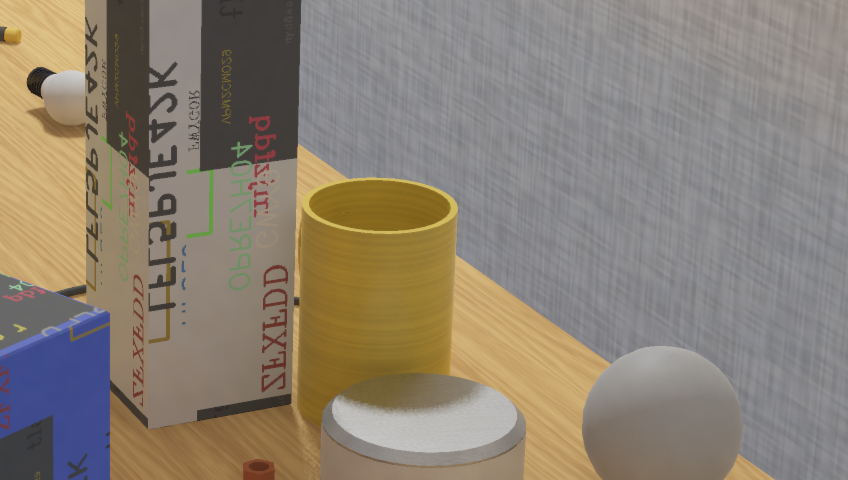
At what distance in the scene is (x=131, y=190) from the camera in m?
1.19

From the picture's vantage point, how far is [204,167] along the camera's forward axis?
118.4 centimetres

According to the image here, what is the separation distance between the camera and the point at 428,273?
120.0 centimetres

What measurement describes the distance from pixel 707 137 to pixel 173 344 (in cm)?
49.0

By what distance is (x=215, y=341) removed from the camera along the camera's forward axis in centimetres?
121.6

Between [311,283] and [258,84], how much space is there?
3.59 inches

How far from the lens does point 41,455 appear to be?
3.028 ft

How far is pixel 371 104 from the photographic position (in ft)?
6.46

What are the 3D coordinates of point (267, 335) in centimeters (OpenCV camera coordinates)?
(-6.8, 4.2, 122.8)

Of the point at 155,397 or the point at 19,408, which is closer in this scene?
the point at 19,408

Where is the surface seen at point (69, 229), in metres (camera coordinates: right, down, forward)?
(-0.181, -0.005, 1.432)

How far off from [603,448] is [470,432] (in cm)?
5.5

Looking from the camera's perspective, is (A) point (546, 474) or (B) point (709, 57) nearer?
(A) point (546, 474)

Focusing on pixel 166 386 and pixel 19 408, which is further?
pixel 166 386

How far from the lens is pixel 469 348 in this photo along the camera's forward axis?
1.31m

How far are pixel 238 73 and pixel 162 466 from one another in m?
0.17

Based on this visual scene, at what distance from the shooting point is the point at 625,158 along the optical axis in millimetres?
1684

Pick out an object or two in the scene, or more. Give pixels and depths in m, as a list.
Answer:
- can (422, 431): 1.146 m
- mug (373, 285): 1.193 m
